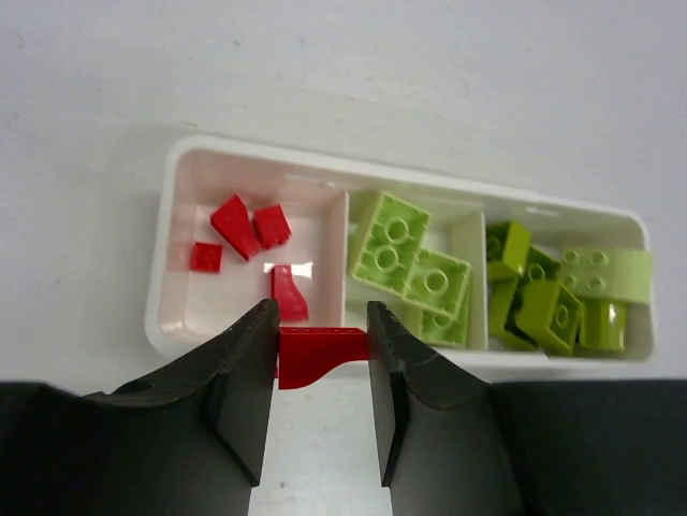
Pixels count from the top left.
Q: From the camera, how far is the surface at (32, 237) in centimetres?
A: 21.7 cm
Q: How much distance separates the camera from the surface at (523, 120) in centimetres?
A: 33.0 cm
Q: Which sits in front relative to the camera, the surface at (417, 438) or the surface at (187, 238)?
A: the surface at (417, 438)
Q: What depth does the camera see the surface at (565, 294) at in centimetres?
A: 25.4 cm
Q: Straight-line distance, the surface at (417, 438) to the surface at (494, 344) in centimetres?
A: 23.7 cm
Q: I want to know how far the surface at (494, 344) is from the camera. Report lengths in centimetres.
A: 27.9 cm
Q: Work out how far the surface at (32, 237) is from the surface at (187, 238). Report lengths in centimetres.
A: 8.0 cm
